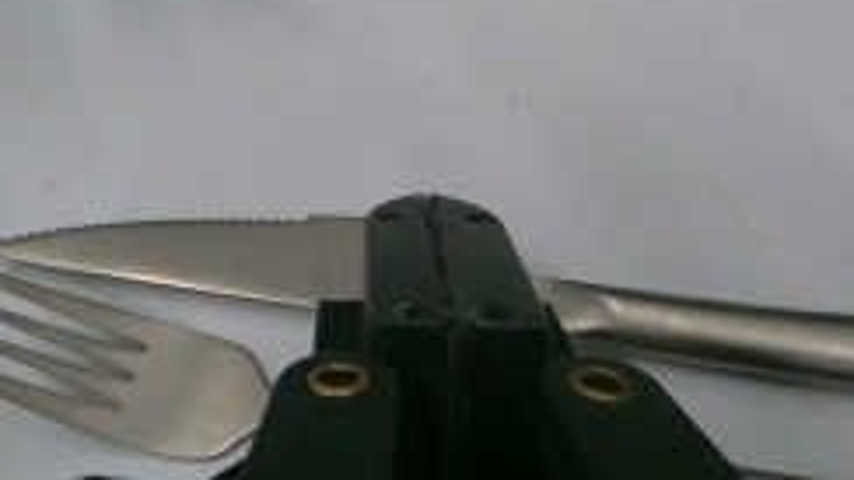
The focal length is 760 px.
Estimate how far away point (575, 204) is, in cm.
15.0
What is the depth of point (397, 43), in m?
0.184
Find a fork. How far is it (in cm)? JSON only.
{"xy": [173, 383], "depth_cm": 14.5}
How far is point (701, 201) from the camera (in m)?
0.146
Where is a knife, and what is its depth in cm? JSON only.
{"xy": [292, 261], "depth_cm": 15.4}
